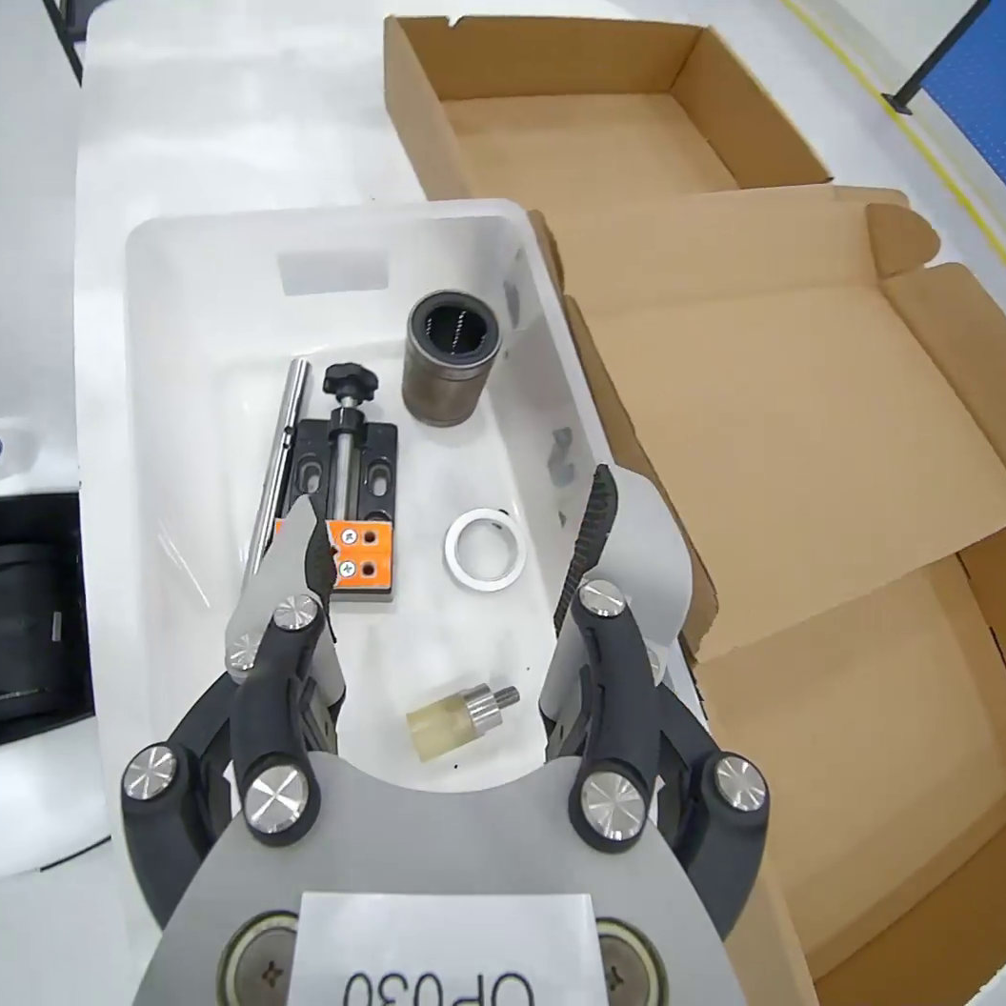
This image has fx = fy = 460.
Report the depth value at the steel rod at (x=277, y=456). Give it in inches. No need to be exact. Roughly 11 in.
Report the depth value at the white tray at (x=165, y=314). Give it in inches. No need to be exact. Roughly 9 in.
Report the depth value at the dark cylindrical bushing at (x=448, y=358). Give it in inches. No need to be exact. Roughly 9 in.
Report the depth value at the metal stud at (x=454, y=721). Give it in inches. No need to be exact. Roughly 9 in.
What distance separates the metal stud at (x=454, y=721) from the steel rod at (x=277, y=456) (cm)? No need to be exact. Roughly 18 cm.
